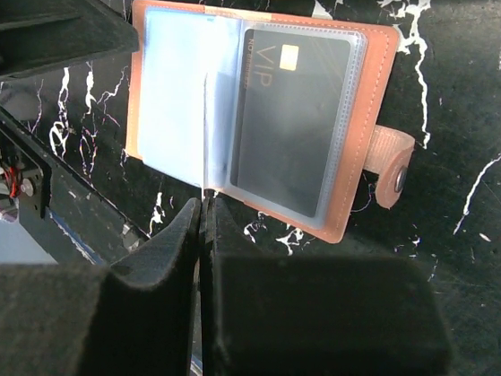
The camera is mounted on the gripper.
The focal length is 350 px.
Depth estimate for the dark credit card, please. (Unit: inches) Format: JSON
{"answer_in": 6.5}
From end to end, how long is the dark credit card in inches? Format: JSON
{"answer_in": 3.3}
